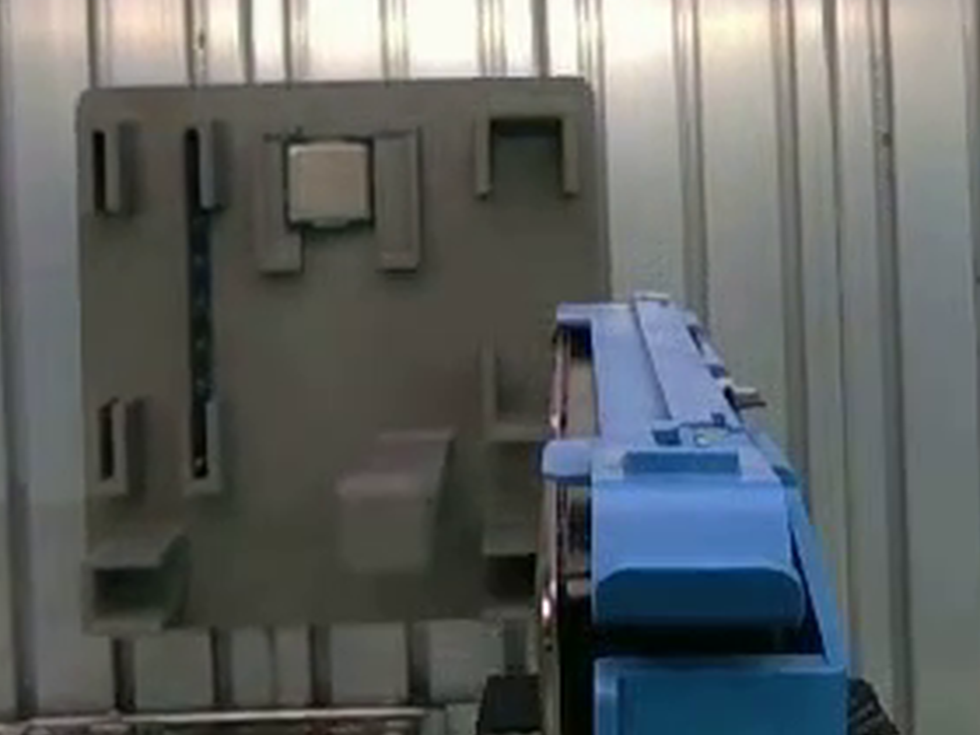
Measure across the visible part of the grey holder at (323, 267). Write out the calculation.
Physical size: about 21.8 cm
Edges: (337, 84), (353, 622)
Size in the image = sqrt((353 - 337)^2 + (622 - 84)^2) = 538 px
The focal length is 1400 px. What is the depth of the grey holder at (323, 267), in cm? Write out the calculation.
Distance from the camera = focal length * physical size / size in the image = 1400 * 21.8 / 538 = 56.7 cm
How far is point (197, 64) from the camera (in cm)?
56.5
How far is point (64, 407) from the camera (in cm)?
56.2
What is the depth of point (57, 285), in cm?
56.2
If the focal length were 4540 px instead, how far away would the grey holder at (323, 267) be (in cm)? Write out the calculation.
Distance from the camera = focal length * physical size / size in the image = 4540 * 21.8 / 538 = 184.0 cm
